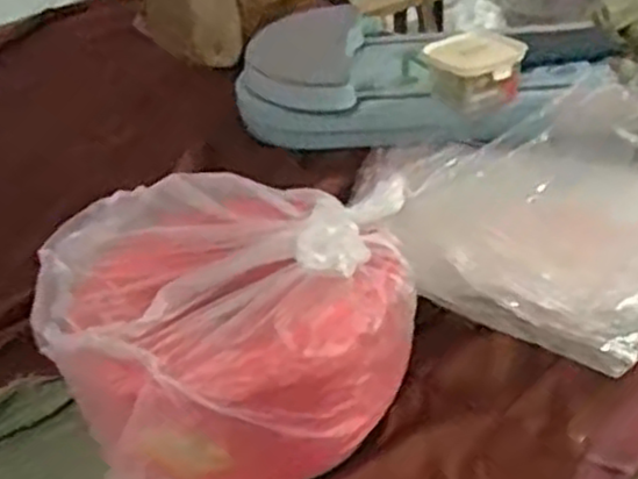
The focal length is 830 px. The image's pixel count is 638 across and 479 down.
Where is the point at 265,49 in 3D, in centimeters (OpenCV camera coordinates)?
(-7.4, -26.5, 121.2)

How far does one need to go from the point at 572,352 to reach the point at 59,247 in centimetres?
43.4

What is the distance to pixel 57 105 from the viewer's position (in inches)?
52.95

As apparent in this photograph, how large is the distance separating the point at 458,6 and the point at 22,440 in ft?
7.95

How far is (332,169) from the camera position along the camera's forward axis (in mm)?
1083

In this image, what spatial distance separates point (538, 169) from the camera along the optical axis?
0.94 meters

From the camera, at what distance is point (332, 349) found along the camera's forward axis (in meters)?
0.62

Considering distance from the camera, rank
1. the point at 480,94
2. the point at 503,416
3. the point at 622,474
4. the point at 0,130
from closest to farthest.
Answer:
the point at 622,474
the point at 503,416
the point at 480,94
the point at 0,130

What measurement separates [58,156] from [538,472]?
1004 millimetres

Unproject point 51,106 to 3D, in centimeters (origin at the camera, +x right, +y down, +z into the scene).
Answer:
(-41.3, -20.3, 133.5)

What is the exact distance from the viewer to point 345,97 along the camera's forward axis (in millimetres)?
1083

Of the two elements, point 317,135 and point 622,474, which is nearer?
point 622,474

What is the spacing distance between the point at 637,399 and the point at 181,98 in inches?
38.21

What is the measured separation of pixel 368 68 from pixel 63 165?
55.7 cm

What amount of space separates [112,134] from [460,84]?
0.63 m

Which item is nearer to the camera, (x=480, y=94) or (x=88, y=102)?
(x=480, y=94)

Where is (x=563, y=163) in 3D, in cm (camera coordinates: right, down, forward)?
(27.7, -8.5, 94.8)

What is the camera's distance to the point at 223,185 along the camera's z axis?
29.05 inches

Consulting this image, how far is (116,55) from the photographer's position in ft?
4.47

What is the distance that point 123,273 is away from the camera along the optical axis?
0.70 m

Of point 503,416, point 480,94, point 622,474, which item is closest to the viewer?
point 622,474

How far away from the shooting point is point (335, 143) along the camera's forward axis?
1094mm
